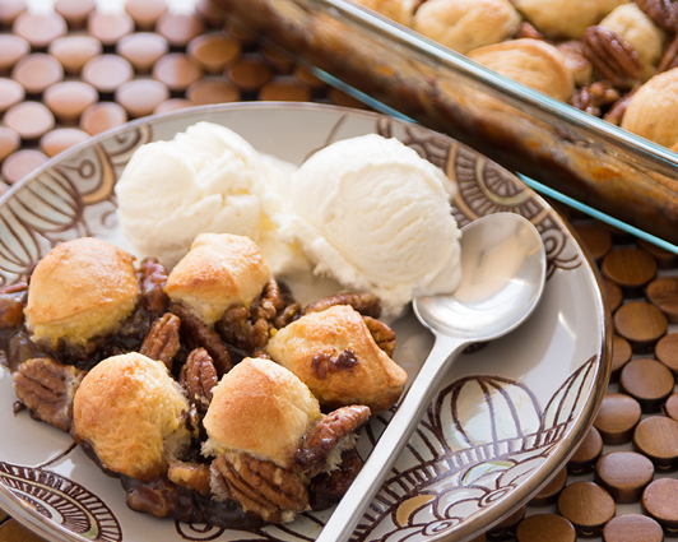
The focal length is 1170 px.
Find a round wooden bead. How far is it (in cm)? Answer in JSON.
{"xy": [586, 506], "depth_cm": 34.7}
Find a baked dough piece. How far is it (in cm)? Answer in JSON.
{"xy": [339, 360], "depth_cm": 34.5}
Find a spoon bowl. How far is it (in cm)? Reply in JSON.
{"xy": [490, 281], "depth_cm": 39.2}
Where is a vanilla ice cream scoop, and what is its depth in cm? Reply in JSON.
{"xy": [199, 193], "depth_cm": 39.0}
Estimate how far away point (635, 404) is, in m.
0.367
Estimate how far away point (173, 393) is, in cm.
34.0
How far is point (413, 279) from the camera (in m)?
0.391
